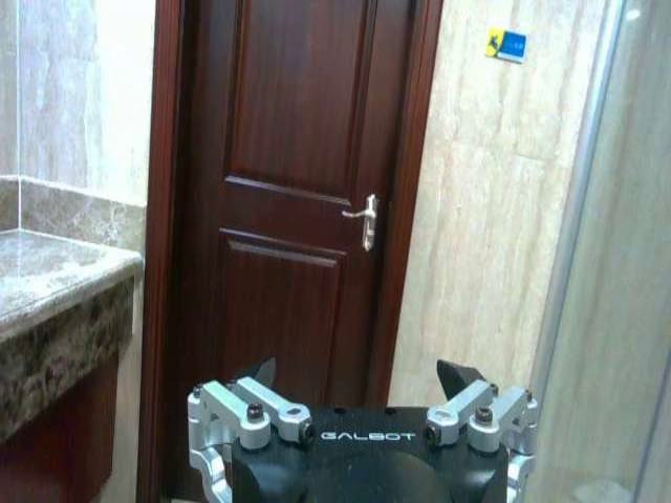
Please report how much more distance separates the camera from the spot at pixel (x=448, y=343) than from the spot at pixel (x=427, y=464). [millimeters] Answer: 988 mm
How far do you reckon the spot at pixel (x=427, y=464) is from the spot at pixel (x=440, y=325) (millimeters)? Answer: 1030 mm
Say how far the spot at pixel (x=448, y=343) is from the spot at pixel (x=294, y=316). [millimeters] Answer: 513 mm
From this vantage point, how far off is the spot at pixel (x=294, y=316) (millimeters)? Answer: 1157 mm
